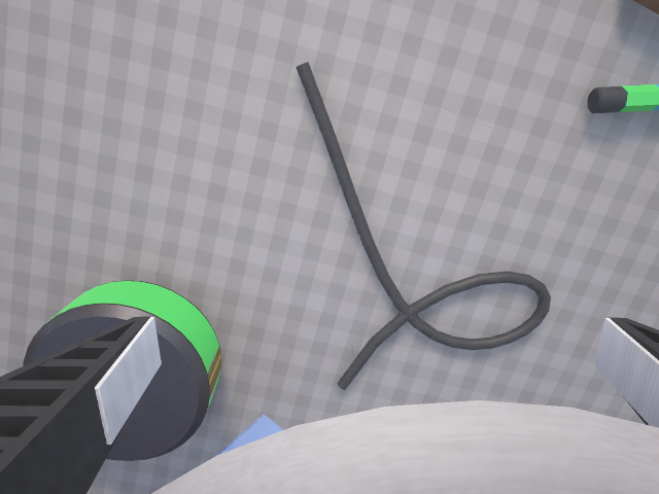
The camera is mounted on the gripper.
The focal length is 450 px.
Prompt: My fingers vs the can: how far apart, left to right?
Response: Left 80 mm

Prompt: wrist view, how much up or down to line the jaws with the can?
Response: Down 63 mm

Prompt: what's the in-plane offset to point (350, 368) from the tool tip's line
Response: Left 2 mm and down 83 mm

